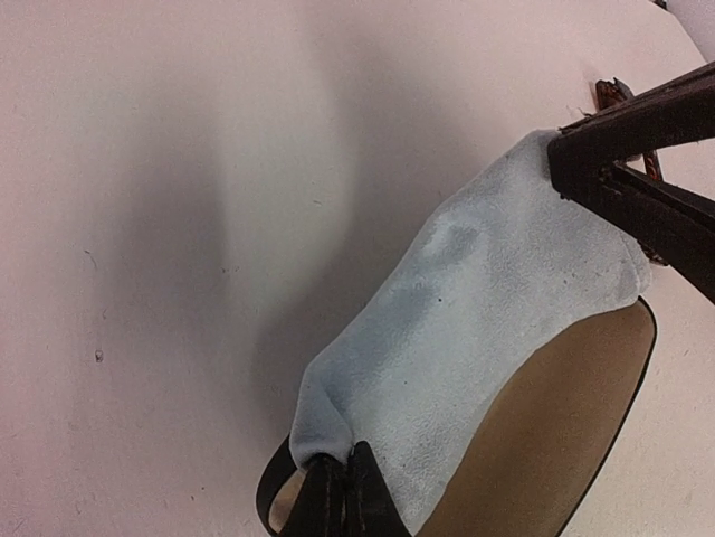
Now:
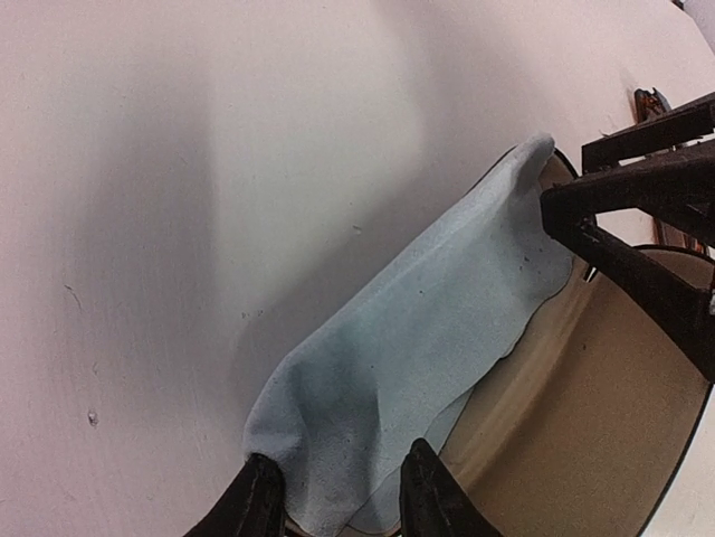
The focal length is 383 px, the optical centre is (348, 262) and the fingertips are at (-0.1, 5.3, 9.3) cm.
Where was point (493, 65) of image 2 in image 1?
[444, 73]
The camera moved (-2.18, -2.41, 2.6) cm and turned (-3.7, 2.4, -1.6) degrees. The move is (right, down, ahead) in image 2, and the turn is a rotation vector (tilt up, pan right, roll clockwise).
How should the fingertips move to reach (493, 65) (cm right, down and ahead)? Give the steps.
Same point in image 1: (444, 73)
Lens distortion: too large to triangulate
Estimated depth ≈ 16.9 cm
Right of the camera ≈ 7.5 cm
Down from the camera ≈ -10.1 cm
From the fingertips = (right, down, depth) - fingertips = (7.5, -10.1, 16.9) - (-0.1, 5.3, 9.3) = (7.6, -15.4, 7.6) cm
Would closing now pinch that exact spot? no
